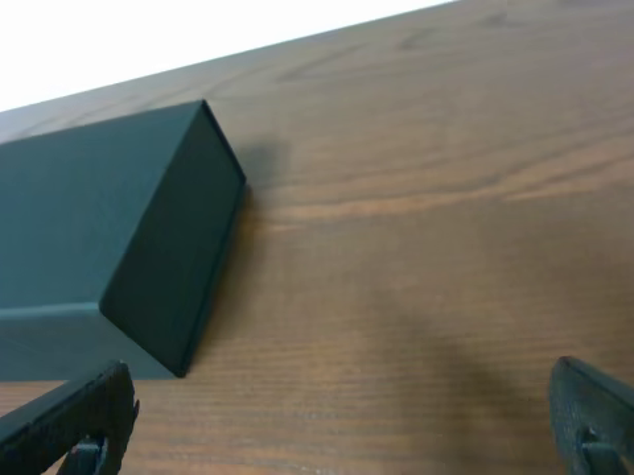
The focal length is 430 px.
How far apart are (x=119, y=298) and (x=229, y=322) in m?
0.078

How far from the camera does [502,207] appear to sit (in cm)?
27.7

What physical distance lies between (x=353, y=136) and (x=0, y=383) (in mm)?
320

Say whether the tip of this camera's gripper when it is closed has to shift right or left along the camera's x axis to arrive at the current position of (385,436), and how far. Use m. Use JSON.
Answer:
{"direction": "right", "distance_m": 0.029}

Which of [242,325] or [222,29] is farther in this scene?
[222,29]

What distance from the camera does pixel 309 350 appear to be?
249 mm

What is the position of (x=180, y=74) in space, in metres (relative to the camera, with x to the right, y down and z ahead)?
(-0.184, -0.220, 0.583)

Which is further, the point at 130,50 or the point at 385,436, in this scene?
the point at 130,50

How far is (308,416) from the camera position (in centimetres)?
22.3

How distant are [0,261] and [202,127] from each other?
5.96 inches

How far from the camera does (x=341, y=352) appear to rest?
24.2 cm

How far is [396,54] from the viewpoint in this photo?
454mm

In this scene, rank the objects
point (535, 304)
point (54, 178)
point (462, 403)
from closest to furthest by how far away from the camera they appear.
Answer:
point (462, 403)
point (535, 304)
point (54, 178)

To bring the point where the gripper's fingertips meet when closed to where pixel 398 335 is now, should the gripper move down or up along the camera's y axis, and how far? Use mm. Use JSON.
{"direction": "down", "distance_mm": 21}

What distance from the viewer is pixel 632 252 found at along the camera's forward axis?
0.229 meters

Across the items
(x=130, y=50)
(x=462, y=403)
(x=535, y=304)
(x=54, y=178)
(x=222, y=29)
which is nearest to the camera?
(x=462, y=403)

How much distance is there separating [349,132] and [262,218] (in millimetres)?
116

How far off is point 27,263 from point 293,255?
0.514 ft

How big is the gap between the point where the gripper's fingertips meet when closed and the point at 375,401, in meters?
0.135

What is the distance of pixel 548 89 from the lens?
13.55 inches

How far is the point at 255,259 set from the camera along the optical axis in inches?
12.23

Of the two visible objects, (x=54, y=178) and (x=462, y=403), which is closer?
(x=462, y=403)

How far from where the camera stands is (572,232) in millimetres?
248

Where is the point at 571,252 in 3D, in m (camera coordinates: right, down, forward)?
(0.147, 0.009, 0.240)

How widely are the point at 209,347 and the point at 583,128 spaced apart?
0.992 feet

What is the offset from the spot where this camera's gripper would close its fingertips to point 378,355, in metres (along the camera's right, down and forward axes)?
(0.030, 0.030, 0.139)

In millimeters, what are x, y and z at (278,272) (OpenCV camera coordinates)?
(-26, 24, 295)
